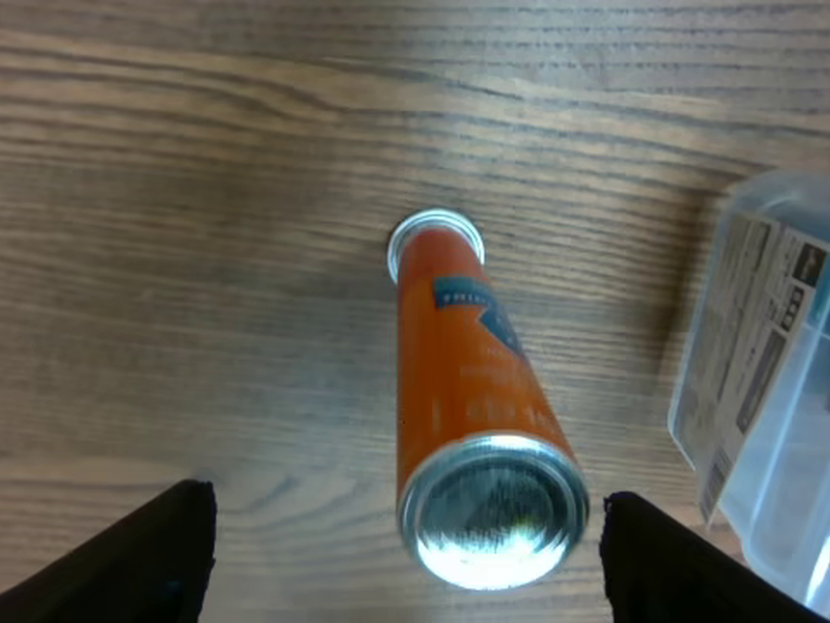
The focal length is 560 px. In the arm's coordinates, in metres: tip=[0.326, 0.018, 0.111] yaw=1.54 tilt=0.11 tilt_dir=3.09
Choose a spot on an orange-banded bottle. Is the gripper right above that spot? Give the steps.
Orange-banded bottle: at (491, 485)
Where the gripper would land: (404, 293)
Gap right in the picture ≈ 0.013 m
Gap up in the picture ≈ 0.014 m (as if seen from straight overhead; perspective puts the point's pixel below the landing spot)
Picture right, in the arm's axes = (cos(yaw), sin(yaw)) = (cos(1.54), sin(1.54)) = (0.031, 1.000)
Picture up, in the arm's axes = (-sin(yaw), cos(yaw)) = (-1.000, 0.031)
Move = gap right * picture right + gap up * picture up = 0.013 * (0.031, 1.000) + 0.014 * (-1.000, 0.031) = (-0.014, 0.013) m
Target = tip + move = (0.326, 0.018) + (-0.014, 0.013) = (0.312, 0.031) m
Length of the move = sqrt((-0.014)^2 + 0.013^2) = 0.019 m
Lined up (within 0.02 m)? 0.019 < 0.02, so yes
